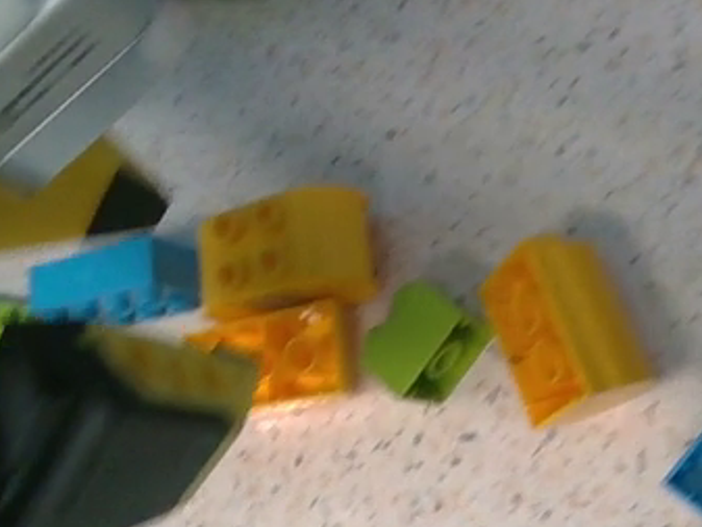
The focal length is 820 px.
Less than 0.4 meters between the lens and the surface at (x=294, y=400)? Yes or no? yes
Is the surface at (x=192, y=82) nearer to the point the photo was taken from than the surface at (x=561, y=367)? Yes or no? no
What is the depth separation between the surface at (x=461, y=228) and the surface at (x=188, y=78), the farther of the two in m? 0.077 meters
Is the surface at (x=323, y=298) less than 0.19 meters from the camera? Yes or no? no
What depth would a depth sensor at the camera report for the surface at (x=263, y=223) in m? 0.267 meters
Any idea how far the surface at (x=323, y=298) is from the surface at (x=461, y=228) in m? 0.052 meters
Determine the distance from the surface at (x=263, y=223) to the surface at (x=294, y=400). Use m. 0.059 meters
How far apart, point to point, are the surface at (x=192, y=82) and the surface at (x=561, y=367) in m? 0.206 meters
